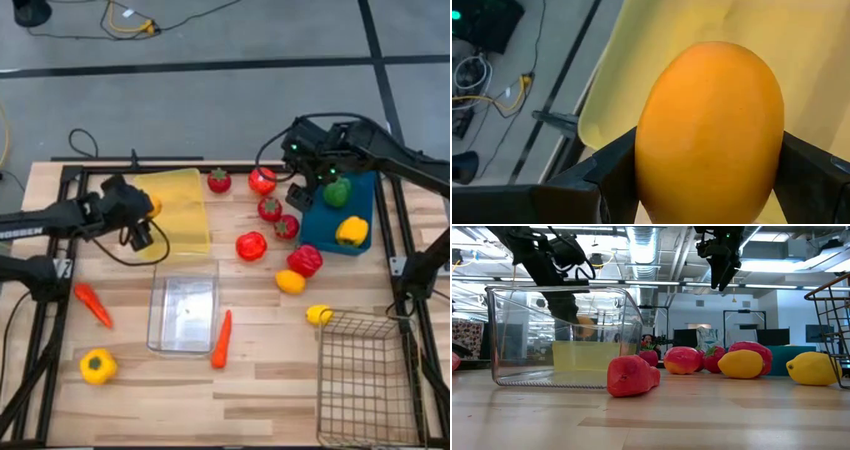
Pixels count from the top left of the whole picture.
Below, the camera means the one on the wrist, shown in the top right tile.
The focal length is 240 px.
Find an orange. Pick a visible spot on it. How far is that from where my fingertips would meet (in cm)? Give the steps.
Where the fingertips would meet: pixel (704, 138), depth ≈ 11.0 cm
Orange: pixel (711, 135), depth ≈ 7.2 cm
Ahead = object depth − fingertip depth = 7.2 − 11.0 = -3.8 cm
Right of the fingertips ≈ -0.2 cm
Down from the fingertips ≈ -0.7 cm
Total distance = √(ahead² + right² + down²) = √((-3.8)² + (-0.2)² + (-0.7)²) = 3.9 cm
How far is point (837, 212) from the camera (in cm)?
6.1
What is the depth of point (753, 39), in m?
0.227
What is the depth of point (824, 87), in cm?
19.1
